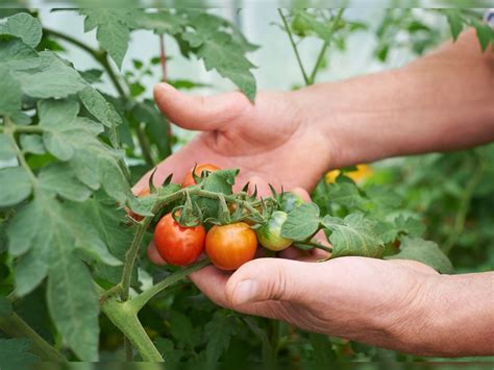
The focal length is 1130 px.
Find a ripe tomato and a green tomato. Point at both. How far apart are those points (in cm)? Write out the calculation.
Ripe tomato: at (178, 241), depth: about 75.2 cm
Green tomato: at (273, 232), depth: about 74.9 cm
Offset across the image: about 6.3 cm
Depth offset = 75.2 - 74.9 = 0.3 cm
Straight-line distance = sqrt(offset across the image^2 + depth offset^2) = sqrt(6.3^2 + 0.3^2) = 6.3 cm
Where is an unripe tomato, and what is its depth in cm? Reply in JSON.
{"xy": [230, 245], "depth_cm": 73.9}
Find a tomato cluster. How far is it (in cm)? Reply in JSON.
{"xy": [219, 238], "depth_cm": 74.5}
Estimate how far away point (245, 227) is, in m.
0.753
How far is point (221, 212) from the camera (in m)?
0.743
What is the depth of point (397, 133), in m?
1.018
